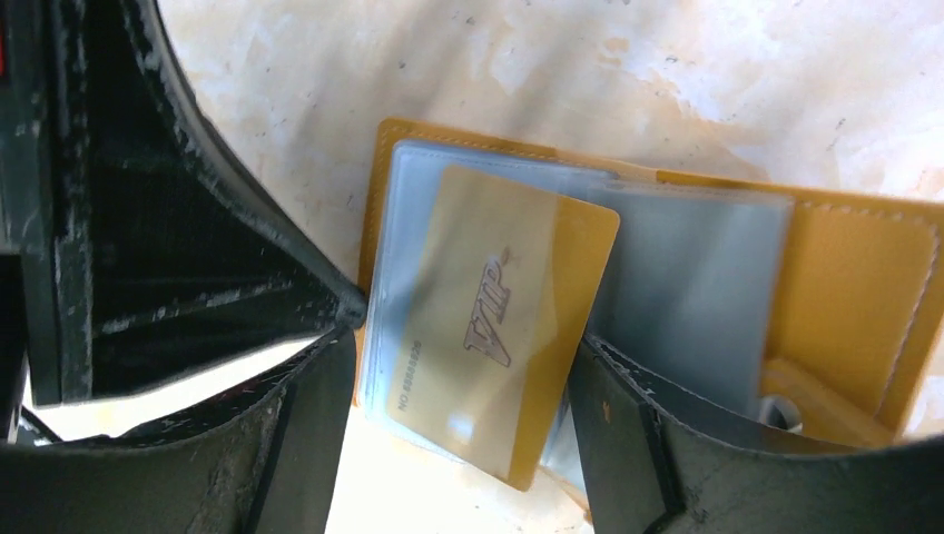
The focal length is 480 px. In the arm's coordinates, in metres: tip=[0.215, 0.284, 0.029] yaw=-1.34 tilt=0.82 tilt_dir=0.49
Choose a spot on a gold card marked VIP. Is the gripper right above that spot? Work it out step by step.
Gold card marked VIP: pixel (500, 334)
Where the gripper would land: (459, 336)
Offset right in the picture ~ 0.015 m
Offset up in the picture ~ 0.004 m
Picture right, in the arm's axes = (cos(yaw), sin(yaw)) = (cos(-1.34), sin(-1.34)) = (0.229, -0.973)
Picture up, in the arm's axes = (-sin(yaw), cos(yaw)) = (0.973, 0.229)
Move = offset right * picture right + offset up * picture up = 0.015 * (0.229, -0.973) + 0.004 * (0.973, 0.229) = (0.007, -0.014) m
Goal = tip + move = (0.215, 0.284) + (0.007, -0.014) = (0.222, 0.270) m
Length of the move = sqrt(0.007**2 + (-0.014)**2) = 0.016 m
Lined up (within 0.02 m)? 0.016 < 0.02, so yes
